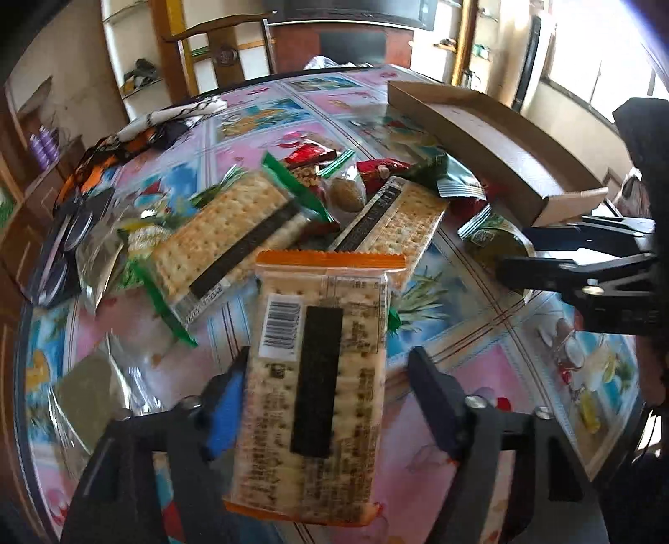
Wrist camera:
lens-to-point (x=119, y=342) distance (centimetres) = 12.4
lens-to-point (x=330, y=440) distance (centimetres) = 8.1
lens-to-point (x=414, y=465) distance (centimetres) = 9.3
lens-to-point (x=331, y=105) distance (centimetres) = 31.4
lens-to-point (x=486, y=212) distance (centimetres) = 16.0
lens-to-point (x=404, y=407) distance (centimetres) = 11.0
